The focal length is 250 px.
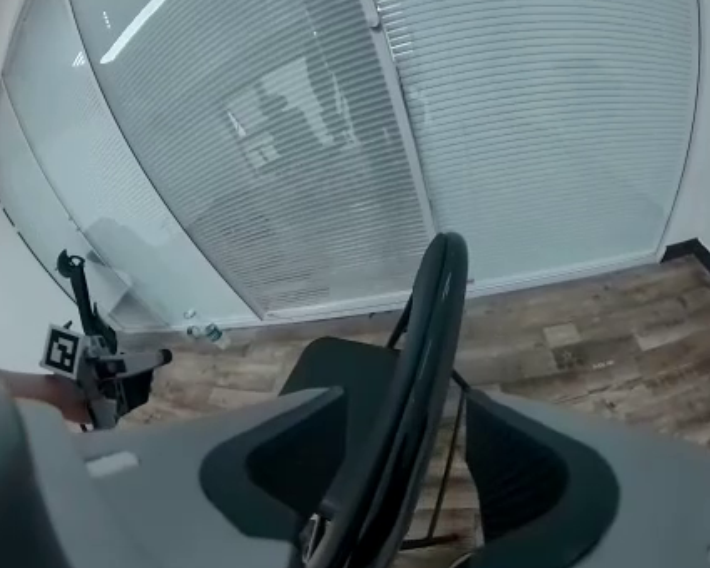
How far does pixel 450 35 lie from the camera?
475mm

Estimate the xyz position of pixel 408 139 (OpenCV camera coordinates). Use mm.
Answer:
(159, -470, 727)

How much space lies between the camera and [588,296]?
0.905 metres

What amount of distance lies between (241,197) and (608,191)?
154.4cm

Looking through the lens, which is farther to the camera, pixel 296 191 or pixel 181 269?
pixel 181 269

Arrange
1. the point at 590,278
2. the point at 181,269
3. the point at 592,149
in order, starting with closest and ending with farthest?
the point at 592,149
the point at 590,278
the point at 181,269

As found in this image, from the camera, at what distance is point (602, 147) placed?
54.7 cm

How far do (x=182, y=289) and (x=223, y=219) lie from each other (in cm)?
86.8

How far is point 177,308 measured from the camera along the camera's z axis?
75.14 inches

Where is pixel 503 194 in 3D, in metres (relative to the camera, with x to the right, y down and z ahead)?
(0.542, -0.334, 0.789)

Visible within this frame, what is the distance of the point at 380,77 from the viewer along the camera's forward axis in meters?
0.613

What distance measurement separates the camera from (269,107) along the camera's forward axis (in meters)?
0.744

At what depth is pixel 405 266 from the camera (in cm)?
116.1

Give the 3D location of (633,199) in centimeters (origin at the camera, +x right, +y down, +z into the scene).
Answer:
(115.7, -35.2, 62.4)

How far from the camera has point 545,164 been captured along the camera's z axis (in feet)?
2.178

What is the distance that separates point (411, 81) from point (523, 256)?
2.872 feet

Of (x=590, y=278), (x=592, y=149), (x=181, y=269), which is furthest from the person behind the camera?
(x=181, y=269)

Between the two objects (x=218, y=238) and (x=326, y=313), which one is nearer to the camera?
(x=218, y=238)

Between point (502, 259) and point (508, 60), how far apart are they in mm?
807

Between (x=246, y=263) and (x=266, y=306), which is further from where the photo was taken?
(x=266, y=306)

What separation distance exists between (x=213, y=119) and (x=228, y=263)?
0.763 metres

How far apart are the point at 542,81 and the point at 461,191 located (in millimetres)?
462

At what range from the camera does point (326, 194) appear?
37.70 inches
